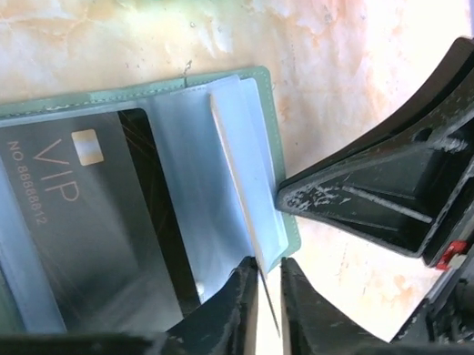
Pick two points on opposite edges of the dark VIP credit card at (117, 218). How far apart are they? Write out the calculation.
True span ≈ 5.2 cm
Edges: (34, 242), (169, 204)
Span in pixels = sqrt((169 - 34)^2 + (242 - 204)^2) = 140 px
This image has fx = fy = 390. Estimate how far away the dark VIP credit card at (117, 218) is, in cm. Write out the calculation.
Distance = focal length * true span / span in pixels = 390 * 5.2 / 140 = 14.5 cm
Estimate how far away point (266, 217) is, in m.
0.203
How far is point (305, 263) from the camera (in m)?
0.244
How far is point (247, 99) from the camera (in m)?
0.198
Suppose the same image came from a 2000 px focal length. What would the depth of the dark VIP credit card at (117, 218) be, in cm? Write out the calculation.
Distance = focal length * true span / span in pixels = 2000 * 5.2 / 140 = 74.3 cm
